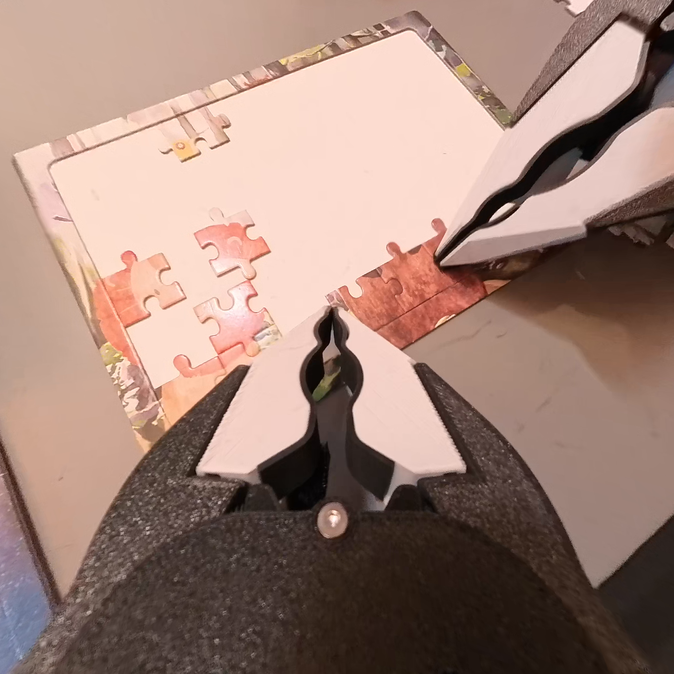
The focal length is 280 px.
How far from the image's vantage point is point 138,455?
0.135m

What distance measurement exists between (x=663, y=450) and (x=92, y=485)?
28.7cm

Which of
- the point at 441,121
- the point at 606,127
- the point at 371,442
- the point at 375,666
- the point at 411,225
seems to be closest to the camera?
the point at 375,666

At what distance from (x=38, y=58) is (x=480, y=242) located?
12.06 inches

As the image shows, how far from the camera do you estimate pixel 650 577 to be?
0.127m

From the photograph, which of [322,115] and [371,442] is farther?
[322,115]

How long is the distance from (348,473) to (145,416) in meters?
0.104

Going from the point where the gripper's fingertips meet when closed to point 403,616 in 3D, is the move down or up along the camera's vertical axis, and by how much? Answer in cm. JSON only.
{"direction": "down", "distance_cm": 5.5}

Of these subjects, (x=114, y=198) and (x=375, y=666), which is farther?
(x=114, y=198)

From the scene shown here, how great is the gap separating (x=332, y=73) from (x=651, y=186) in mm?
203

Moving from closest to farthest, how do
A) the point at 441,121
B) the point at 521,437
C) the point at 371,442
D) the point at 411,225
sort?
the point at 371,442 < the point at 521,437 < the point at 411,225 < the point at 441,121

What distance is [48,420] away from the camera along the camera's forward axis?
0.136 meters

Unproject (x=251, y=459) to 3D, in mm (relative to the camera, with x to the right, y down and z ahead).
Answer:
(-20, 29, 66)

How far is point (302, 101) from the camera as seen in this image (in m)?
0.193

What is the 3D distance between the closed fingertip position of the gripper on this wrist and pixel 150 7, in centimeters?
26.7

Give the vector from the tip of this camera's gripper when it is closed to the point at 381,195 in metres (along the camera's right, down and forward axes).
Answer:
(0.028, -0.075, 0.026)

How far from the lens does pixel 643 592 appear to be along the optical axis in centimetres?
12.5

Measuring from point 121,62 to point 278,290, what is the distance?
19.8 centimetres

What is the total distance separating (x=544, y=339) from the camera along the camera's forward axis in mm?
162

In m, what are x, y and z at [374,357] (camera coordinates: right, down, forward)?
(0.013, 0.007, 0.099)

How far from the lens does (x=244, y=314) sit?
155 mm

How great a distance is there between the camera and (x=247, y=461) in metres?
0.065

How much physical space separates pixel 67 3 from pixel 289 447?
1.136 ft

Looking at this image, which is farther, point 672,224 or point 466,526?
point 672,224

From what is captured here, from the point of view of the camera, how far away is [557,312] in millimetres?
167

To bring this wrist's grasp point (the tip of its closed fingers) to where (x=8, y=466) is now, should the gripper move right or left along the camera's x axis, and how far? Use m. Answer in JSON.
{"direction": "left", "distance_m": 0.152}

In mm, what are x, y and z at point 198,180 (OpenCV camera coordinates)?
(-85, -96, 174)
